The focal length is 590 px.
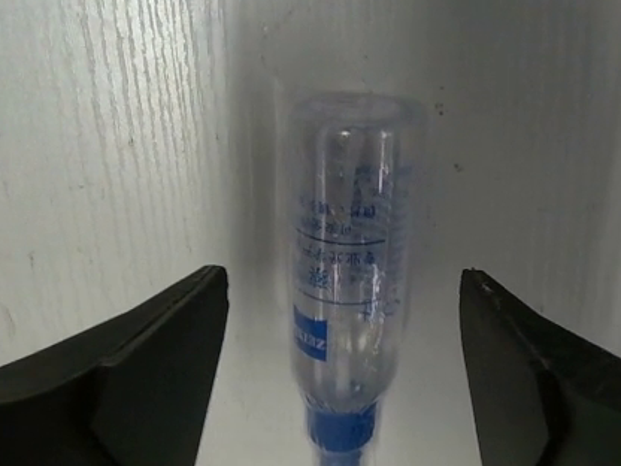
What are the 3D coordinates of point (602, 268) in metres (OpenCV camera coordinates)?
(0.095, 0.012, 0.184)

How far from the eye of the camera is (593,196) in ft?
0.568

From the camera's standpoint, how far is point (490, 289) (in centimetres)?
12.2

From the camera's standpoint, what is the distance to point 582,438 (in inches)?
2.46

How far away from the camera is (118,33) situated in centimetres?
15.5

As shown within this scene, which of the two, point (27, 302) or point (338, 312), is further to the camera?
point (27, 302)

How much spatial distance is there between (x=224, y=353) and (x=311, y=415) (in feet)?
0.120

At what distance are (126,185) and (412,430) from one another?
13.1 centimetres

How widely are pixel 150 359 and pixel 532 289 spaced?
133mm

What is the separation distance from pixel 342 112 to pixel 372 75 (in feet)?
0.043

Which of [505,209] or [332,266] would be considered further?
[505,209]

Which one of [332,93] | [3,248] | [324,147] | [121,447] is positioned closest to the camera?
[121,447]

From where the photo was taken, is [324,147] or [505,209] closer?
[324,147]

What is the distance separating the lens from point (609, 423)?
55 mm

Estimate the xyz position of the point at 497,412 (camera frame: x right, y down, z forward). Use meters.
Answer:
(0.033, 0.032, 0.102)

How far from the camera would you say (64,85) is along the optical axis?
16.1 centimetres

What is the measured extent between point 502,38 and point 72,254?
14.0 centimetres

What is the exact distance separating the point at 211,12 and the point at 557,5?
0.092m

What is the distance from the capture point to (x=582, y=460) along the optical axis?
0.063 metres

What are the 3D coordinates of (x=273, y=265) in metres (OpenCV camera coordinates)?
(-0.011, 0.010, 0.184)

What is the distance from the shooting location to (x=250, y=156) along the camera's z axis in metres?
0.169

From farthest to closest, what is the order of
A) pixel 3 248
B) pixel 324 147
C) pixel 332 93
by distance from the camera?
pixel 3 248, pixel 332 93, pixel 324 147

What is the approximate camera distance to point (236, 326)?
0.195 meters
